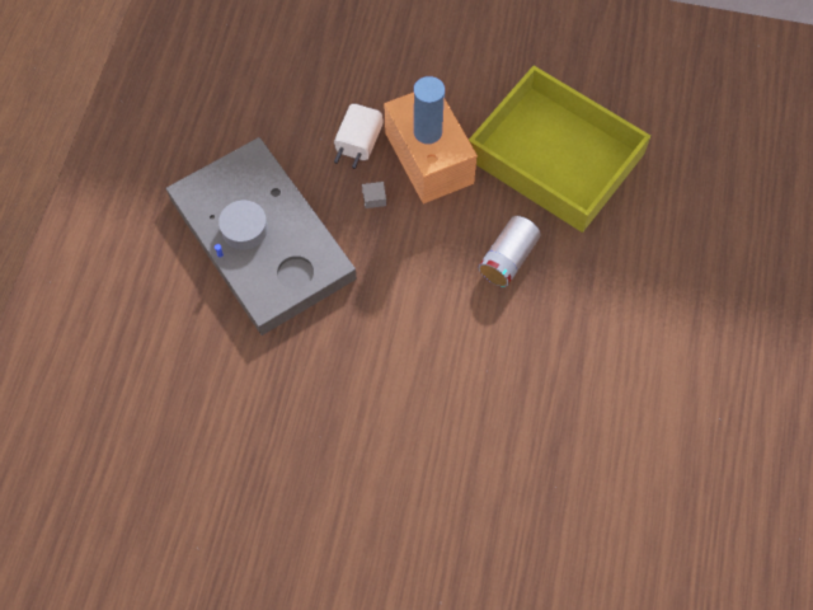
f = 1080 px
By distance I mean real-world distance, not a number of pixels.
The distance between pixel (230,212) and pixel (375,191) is 143 millimeters.
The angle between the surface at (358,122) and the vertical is 90°.
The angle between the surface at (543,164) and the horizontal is 0°.
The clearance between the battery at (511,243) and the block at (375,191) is 115 millimeters.
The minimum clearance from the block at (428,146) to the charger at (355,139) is 5 millimeters.
